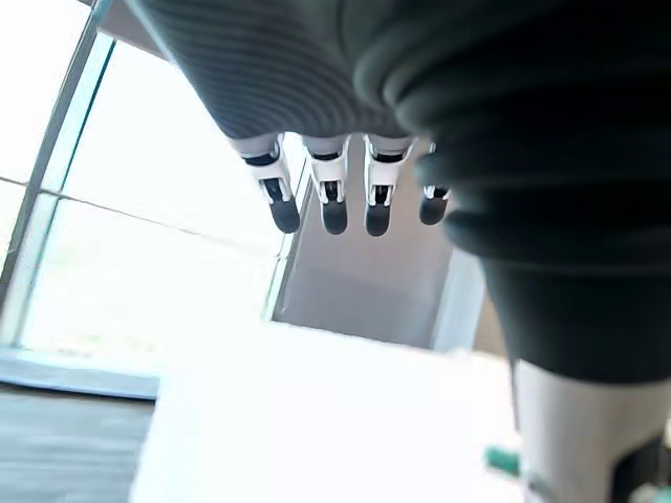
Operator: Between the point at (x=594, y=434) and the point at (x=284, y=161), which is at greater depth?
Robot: The point at (x=284, y=161)
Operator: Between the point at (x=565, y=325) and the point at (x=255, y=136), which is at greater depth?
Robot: The point at (x=255, y=136)
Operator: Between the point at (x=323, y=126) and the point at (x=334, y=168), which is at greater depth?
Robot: The point at (x=334, y=168)
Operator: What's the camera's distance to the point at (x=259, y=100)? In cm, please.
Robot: 8.1 centimetres
